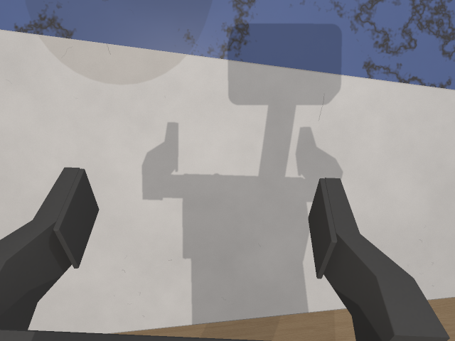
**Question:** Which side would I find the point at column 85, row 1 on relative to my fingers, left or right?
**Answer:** Left.

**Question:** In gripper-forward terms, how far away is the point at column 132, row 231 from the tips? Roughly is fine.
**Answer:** Around 4 in.

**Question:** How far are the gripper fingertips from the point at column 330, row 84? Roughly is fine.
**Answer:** Around 9 in.

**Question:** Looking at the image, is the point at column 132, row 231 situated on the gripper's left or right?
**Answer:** Left.

